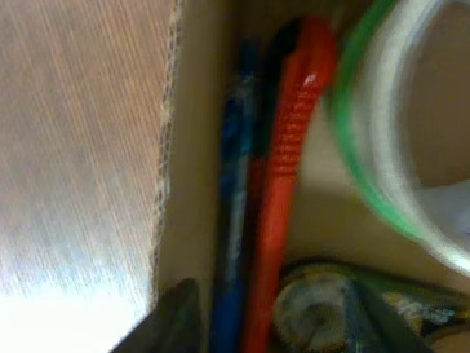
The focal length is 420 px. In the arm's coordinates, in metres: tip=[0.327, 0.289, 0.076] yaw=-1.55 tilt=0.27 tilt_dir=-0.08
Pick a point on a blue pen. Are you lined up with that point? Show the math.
Blue pen: pixel (240, 107)
Where the gripper would land: (271, 224)
Offset right in the image ≈ -0.011 m
Offset up in the image ≈ 0.039 m
Image right, in the arm's axes = (cos(yaw), sin(yaw)) = (cos(-1.55), sin(-1.55)) = (0.021, -1.000)
Image up, in the arm's axes = (-sin(yaw), cos(yaw)) = (1.000, 0.021)
Move = offset right · image right + offset up · image up = -0.011 · (0.021, -1.000) + 0.039 · (1.000, 0.021) = (0.039, 0.012) m
New position = tip + move = (0.327, 0.289) + (0.039, 0.012) = (0.366, 0.301) m
Distance to move = √(0.039² + 0.012²) = 0.041 m
Lined up (within 0.02 m)? 0.041 ≥ 0.02, so no
